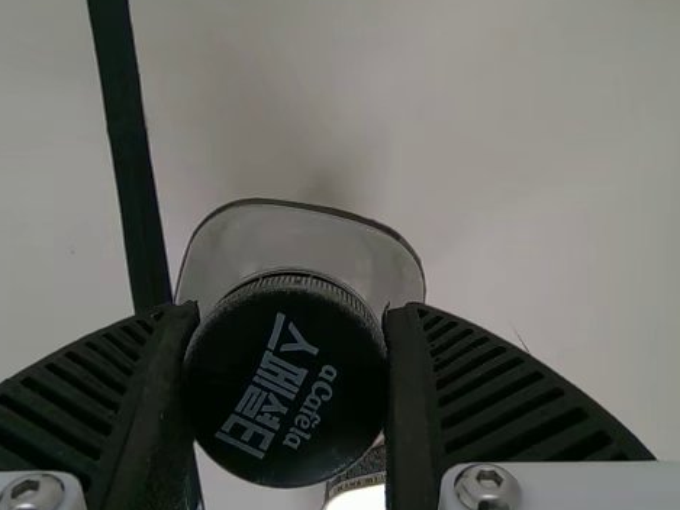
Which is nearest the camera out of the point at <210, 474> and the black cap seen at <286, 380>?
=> the black cap seen at <286, 380>
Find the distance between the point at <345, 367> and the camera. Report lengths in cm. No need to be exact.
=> 10 cm
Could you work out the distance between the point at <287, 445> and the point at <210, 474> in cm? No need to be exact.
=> 21 cm
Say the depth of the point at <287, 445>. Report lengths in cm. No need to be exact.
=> 10 cm
